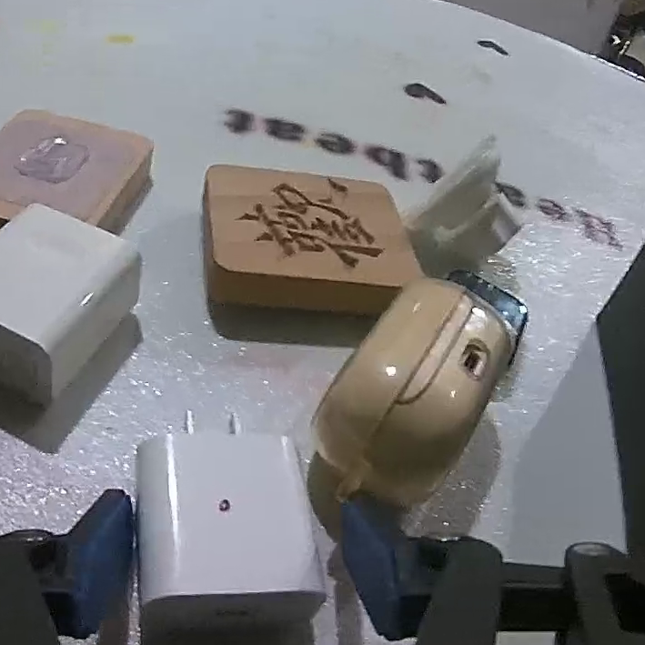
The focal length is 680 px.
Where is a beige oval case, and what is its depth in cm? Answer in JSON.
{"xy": [398, 417], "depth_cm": 16.2}
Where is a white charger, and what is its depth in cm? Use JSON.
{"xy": [226, 532], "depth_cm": 14.0}
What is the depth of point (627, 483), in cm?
20.4
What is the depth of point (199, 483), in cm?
14.8
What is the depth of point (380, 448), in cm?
16.5
